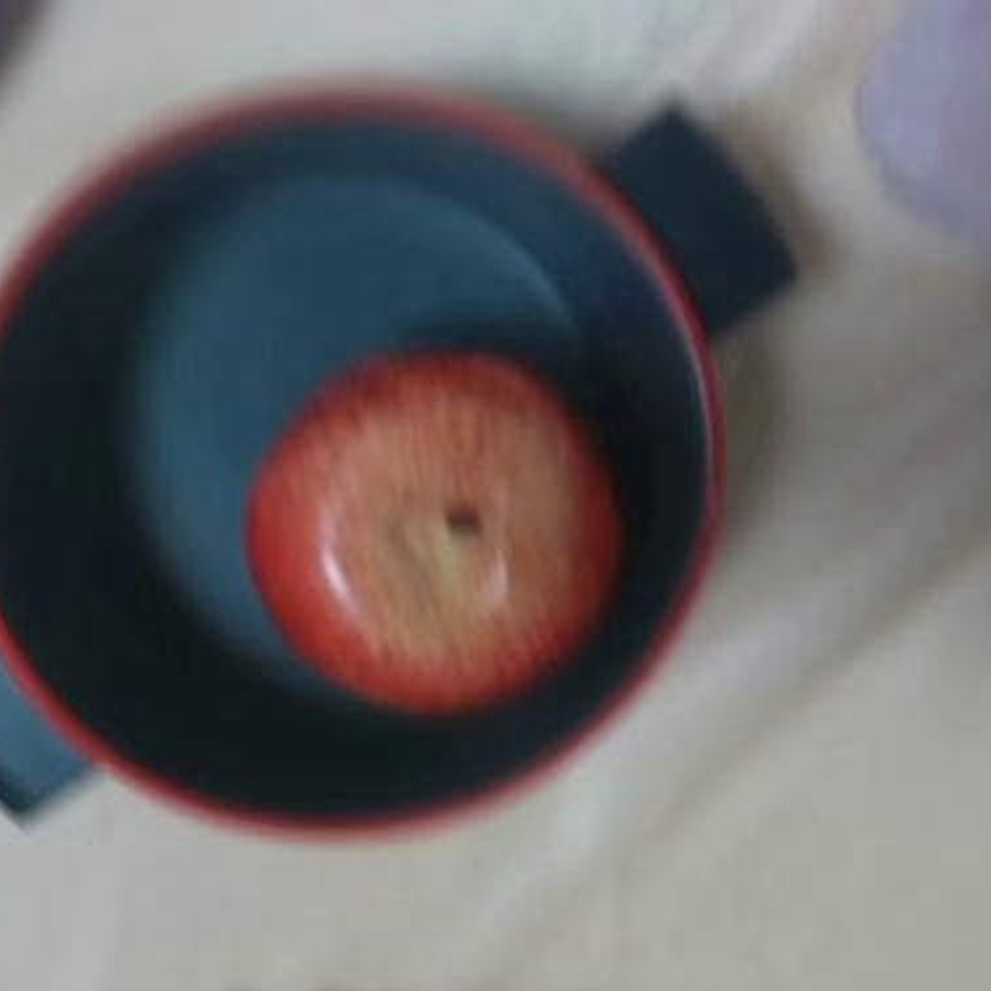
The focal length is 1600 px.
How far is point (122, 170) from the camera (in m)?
0.302
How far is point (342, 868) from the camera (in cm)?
39.0
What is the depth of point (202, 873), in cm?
39.1
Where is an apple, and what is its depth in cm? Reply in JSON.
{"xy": [429, 516], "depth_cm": 30.7}
